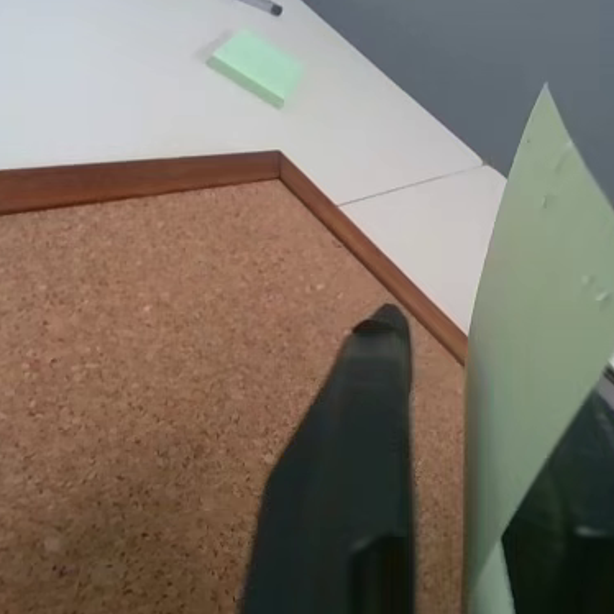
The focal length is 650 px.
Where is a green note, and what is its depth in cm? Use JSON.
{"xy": [260, 68], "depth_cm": 42.0}
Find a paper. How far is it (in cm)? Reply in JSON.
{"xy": [570, 283], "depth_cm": 6.3}
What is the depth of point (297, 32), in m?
0.549
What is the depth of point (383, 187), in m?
0.409
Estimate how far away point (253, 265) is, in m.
0.249
